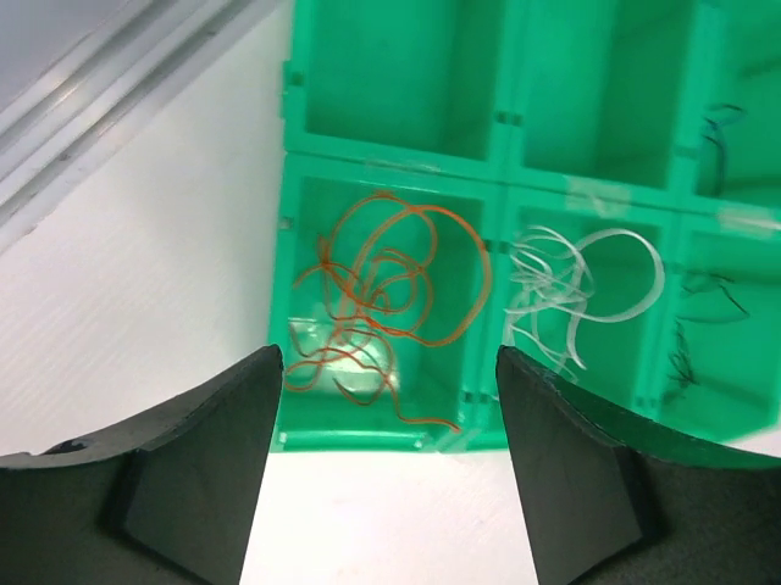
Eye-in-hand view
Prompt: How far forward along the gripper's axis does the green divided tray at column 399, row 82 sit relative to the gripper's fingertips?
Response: 23.2 cm.

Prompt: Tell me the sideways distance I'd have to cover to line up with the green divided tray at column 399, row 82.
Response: Right by 0.5 cm.

